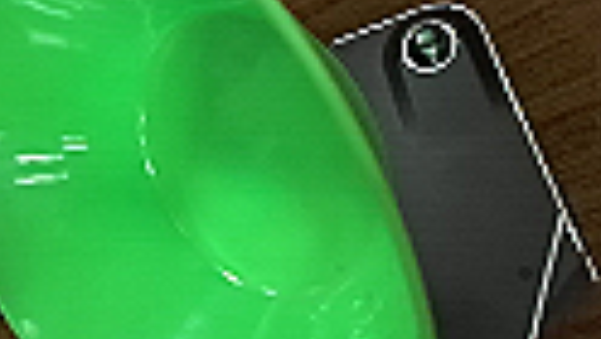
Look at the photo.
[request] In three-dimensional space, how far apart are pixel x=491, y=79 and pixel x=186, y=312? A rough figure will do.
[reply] 363mm
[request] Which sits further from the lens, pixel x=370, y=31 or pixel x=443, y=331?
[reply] pixel x=370, y=31
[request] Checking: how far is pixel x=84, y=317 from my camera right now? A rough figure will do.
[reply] 186mm
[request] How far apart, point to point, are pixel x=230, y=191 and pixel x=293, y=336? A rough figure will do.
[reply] 64mm
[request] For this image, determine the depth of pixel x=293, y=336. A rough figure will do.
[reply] 174mm
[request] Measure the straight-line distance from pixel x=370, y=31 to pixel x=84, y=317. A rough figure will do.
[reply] 410mm
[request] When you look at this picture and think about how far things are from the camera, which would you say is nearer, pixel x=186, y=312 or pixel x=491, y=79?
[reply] pixel x=186, y=312
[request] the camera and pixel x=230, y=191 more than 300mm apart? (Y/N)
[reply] N
